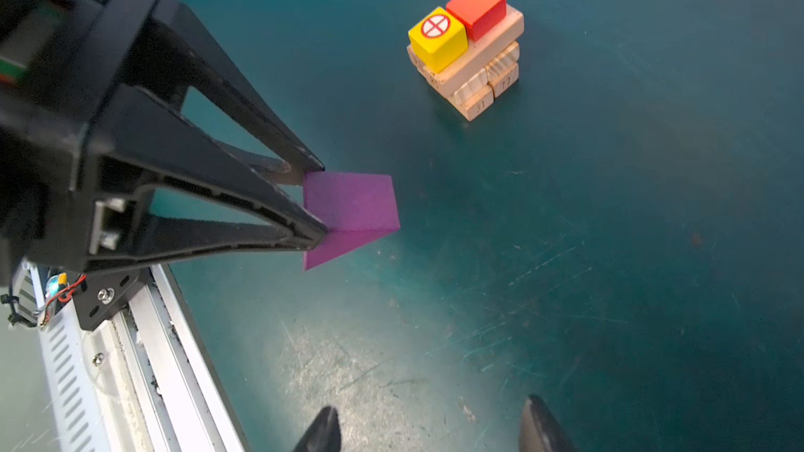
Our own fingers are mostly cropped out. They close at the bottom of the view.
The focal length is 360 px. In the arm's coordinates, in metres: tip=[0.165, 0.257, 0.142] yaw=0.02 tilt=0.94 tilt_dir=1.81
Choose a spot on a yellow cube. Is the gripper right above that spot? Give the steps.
Yellow cube: at (437, 37)
Spot straight below the gripper: (473, 408)
Offset right in the image ≈ 0.001 m
Offset up in the image ≈ 0.210 m
Image right, in the arm's axes = (cos(yaw), sin(yaw)) = (cos(0.02), sin(0.02)) = (1.000, 0.020)
Image up, in the arm's axes = (-sin(yaw), cos(yaw)) = (-0.020, 1.000)
Move = offset right × image right + offset up × image up = 0.001 × (1.000, 0.020) + 0.210 × (-0.020, 1.000) = (-0.003, 0.210) m
Target = tip + move = (0.165, 0.257) + (-0.003, 0.210) = (0.162, 0.467) m
Distance to move = √((-0.003)² + 0.210²) = 0.210 m
Lined up (within 0.02 m)? 0.210 ≥ 0.02, so no
